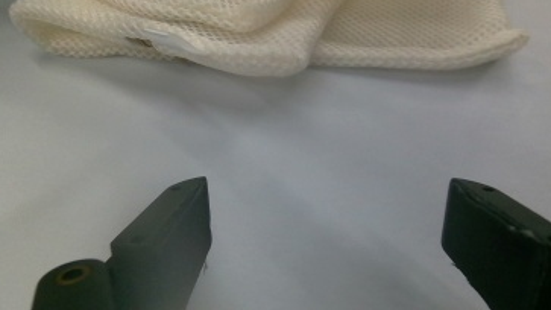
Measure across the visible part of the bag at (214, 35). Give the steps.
Physical span ≈ 27.1 cm
Edge pixels: (28, 35), (525, 35)
Span in the image = 525 − 28 = 497 px
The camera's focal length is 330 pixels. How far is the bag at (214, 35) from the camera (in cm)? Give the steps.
Depth = focal length × physical span / span in the image = 330 × 27.1 / 497 = 18.0 cm
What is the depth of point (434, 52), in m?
0.169
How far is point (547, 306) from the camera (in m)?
0.066
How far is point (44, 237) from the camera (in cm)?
14.3
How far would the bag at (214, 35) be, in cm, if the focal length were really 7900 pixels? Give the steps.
Depth = focal length × physical span / span in the image = 7900 × 27.1 / 497 = 430.8 cm
